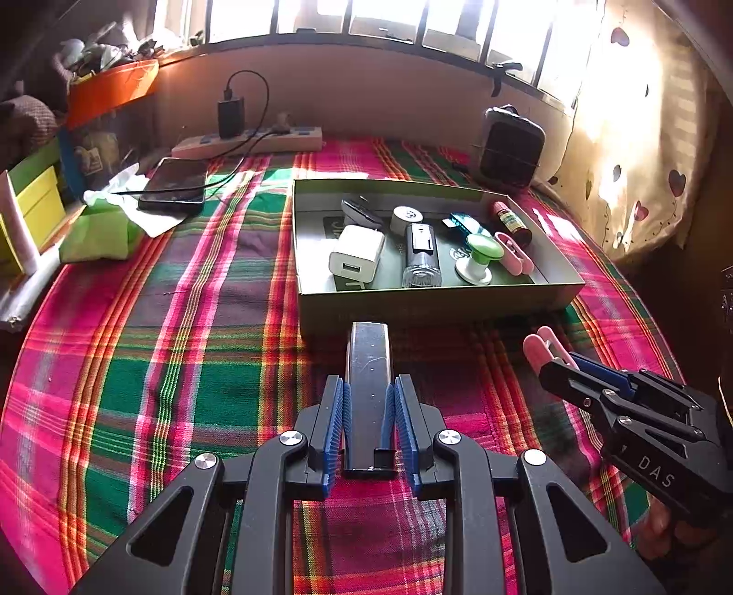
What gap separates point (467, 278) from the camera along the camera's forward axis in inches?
8.72

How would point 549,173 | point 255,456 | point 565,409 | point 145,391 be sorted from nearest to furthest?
1. point 255,456
2. point 145,391
3. point 565,409
4. point 549,173

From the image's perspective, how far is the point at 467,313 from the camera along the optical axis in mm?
185

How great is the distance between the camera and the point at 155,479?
95mm

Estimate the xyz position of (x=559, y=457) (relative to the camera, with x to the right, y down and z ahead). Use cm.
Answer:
(12.3, 9.3, 13.1)

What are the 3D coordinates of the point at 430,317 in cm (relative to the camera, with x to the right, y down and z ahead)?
(4.2, 0.4, 17.9)

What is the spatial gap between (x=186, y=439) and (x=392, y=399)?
11.0 cm

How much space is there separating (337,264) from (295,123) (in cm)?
44.2

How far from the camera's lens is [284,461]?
0.070 meters

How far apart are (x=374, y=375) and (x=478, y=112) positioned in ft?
1.991

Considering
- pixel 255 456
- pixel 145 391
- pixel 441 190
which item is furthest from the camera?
pixel 441 190

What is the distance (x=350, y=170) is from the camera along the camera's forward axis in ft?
1.131

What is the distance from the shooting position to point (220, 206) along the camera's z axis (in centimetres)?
25.6

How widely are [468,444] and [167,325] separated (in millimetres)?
187

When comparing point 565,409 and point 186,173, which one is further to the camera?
point 186,173

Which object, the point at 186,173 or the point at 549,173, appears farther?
the point at 549,173

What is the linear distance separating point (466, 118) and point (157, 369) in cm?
65.0

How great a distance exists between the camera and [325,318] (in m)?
0.157

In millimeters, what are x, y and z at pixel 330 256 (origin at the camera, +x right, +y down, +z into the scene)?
(-24, -38, 193)

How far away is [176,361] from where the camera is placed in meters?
0.143

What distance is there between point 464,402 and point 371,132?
53.7 centimetres

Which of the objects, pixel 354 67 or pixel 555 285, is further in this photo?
pixel 354 67

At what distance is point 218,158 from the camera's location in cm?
35.1
